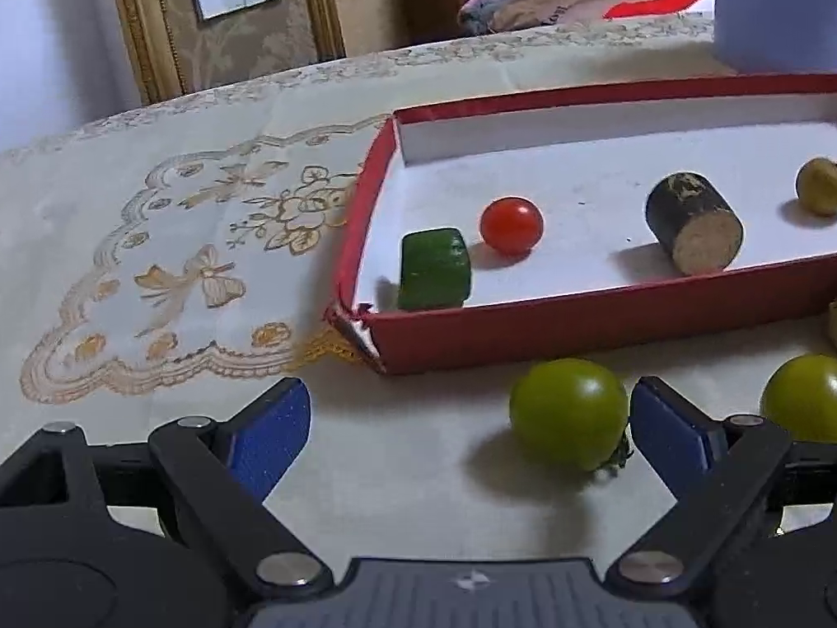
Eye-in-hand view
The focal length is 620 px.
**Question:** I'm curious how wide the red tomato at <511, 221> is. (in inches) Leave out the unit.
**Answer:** 1.1

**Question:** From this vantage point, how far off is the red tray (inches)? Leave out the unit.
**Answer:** 14.2

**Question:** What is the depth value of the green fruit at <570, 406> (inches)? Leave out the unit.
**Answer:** 6.5

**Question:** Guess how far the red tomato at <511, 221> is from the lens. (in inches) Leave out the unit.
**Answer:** 10.6

